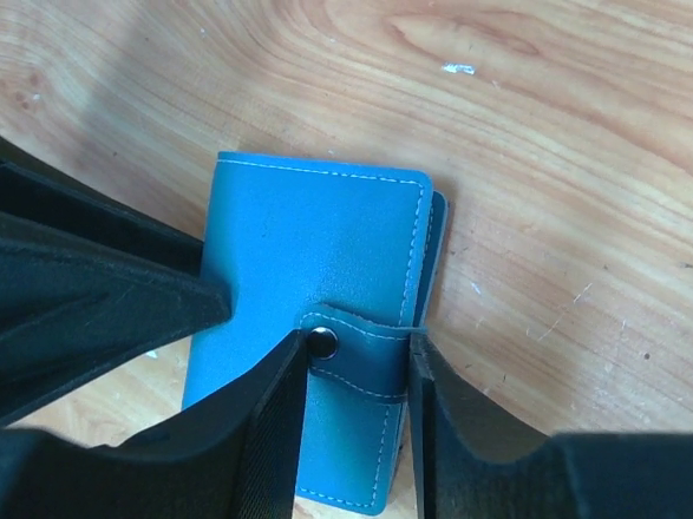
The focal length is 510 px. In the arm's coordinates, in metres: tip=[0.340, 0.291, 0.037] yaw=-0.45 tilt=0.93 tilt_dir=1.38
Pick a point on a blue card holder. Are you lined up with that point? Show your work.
Blue card holder: at (324, 235)
Where the gripper would land if lowered vertically: (359, 346)
Offset right in the picture ≈ -0.011 m
Offset up in the picture ≈ 0.034 m
Picture right, in the arm's axes = (cos(yaw), sin(yaw)) = (cos(-0.45), sin(-0.45)) = (0.900, -0.435)
Picture up, in the arm's axes = (-sin(yaw), cos(yaw)) = (0.435, 0.900)
Move = offset right × picture right + offset up × picture up = -0.011 × (0.900, -0.435) + 0.034 × (0.435, 0.900) = (0.005, 0.035) m
Goal = tip + move = (0.340, 0.291) + (0.005, 0.035) = (0.345, 0.326) m
Distance to move = √(0.005² + 0.035²) = 0.035 m
Lined up (within 0.02 m)? 0.035 ≥ 0.02, so no
